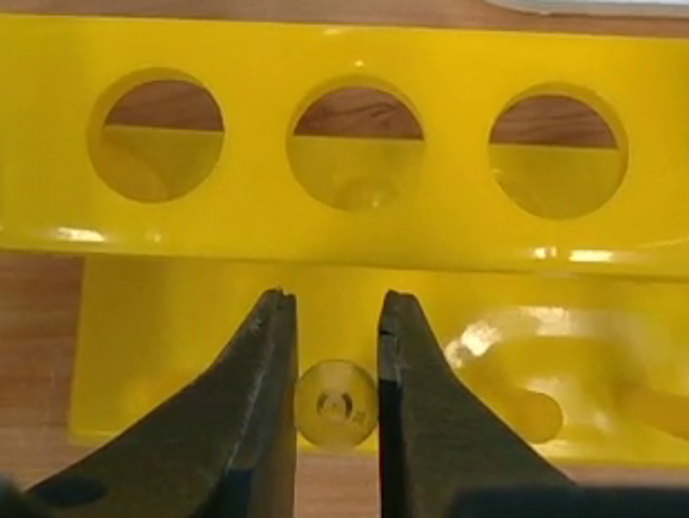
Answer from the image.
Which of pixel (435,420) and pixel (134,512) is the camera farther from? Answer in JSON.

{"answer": "pixel (435,420)"}

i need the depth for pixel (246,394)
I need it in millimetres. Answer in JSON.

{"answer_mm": 102}

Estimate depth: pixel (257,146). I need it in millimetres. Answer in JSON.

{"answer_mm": 152}

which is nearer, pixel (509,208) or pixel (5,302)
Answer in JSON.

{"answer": "pixel (509,208)"}

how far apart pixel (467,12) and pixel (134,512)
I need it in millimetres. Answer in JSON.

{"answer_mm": 198}

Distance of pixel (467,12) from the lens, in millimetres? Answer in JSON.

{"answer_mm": 244}

